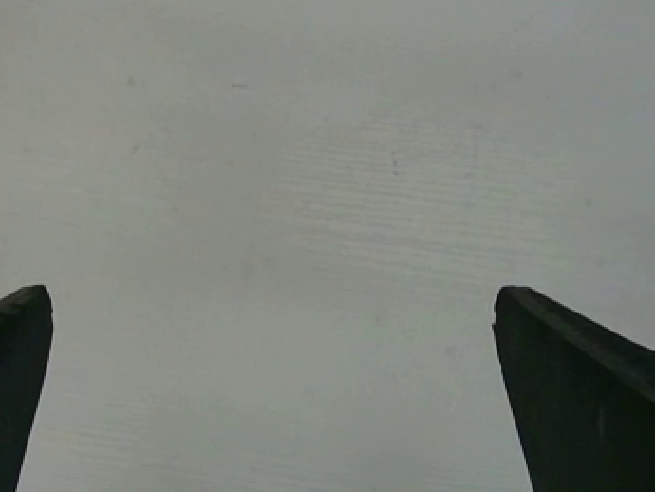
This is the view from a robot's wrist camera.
Q: distance camera the spot at <500, 487>
Options: 15.0 inches | 24.1 inches
A: 15.0 inches
Q: distance camera the spot at <411, 215>
Options: 15.7 inches | 2.1 inches | 8.1 inches | 4.1 inches
A: 15.7 inches
Q: distance camera the spot at <604, 489>
Options: 4.2 inches | 6.9 inches
A: 4.2 inches
Q: distance camera the spot at <420, 234>
Options: 7.5 inches | 15.6 inches | 3.6 inches | 32.4 inches
A: 15.6 inches
